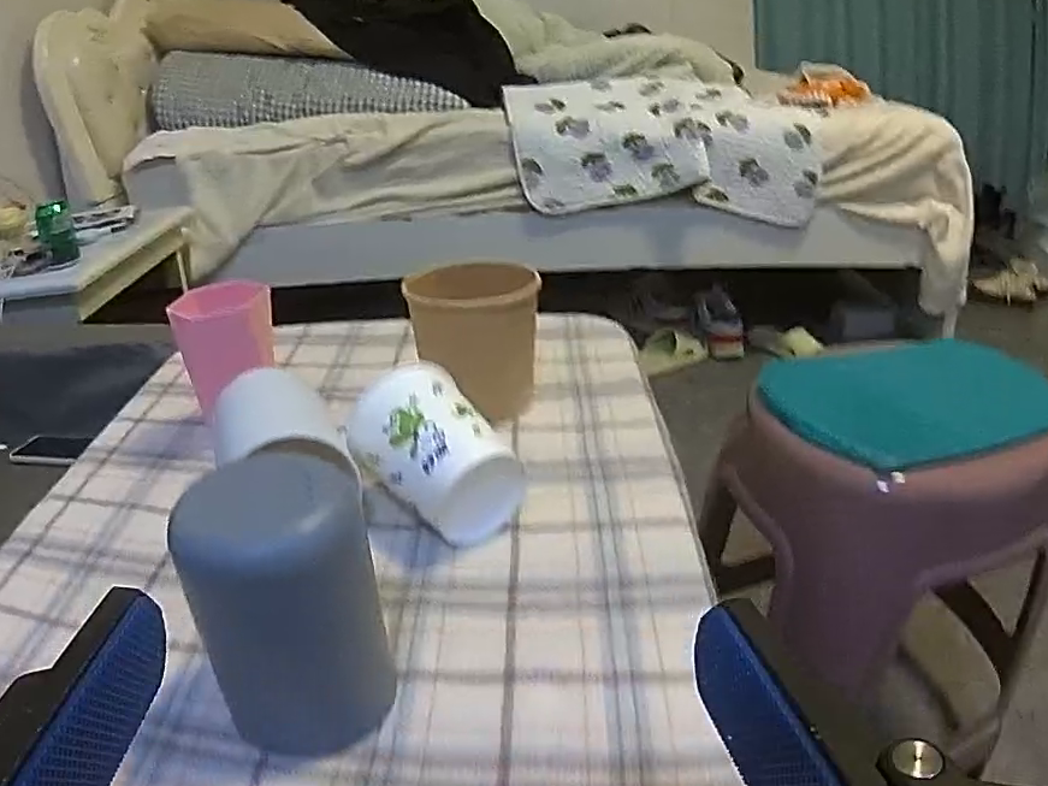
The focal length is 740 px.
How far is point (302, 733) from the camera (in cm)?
24.9
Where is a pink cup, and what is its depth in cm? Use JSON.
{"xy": [223, 323], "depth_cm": 44.4}
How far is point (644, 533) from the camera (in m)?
0.36
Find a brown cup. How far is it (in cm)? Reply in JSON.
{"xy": [469, 312], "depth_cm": 43.8}
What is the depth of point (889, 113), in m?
1.36
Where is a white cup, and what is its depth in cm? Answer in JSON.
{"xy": [416, 431], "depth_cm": 36.3}
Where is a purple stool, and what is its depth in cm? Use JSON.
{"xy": [857, 541], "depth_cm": 46.3}
